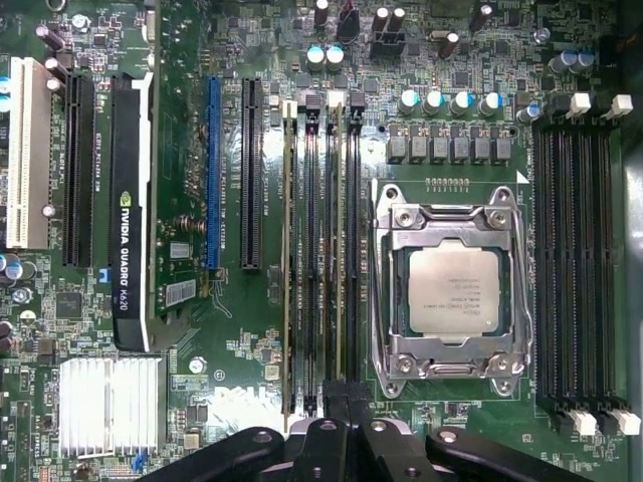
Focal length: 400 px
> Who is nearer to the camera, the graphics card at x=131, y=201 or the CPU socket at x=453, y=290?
graphics card
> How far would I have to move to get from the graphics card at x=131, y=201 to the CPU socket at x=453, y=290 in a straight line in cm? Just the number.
14.2
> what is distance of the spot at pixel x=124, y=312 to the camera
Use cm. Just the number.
12.1
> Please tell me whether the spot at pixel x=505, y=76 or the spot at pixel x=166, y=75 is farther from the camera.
spot at pixel x=505, y=76
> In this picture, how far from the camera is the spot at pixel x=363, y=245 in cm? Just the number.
19.4
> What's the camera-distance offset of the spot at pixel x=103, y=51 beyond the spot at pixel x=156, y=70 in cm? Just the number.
6.9
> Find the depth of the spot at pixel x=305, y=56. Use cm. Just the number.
19.6
